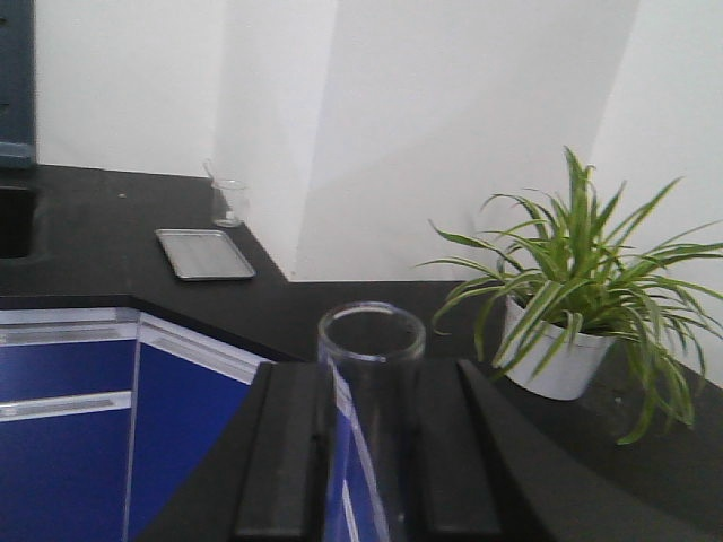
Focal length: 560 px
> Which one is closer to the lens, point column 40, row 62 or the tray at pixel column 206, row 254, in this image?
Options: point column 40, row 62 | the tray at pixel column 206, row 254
the tray at pixel column 206, row 254
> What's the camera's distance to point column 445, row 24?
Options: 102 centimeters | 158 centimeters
102 centimeters
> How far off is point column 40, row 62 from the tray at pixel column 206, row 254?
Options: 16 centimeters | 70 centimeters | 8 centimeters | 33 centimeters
70 centimeters
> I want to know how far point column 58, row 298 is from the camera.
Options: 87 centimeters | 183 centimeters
87 centimeters
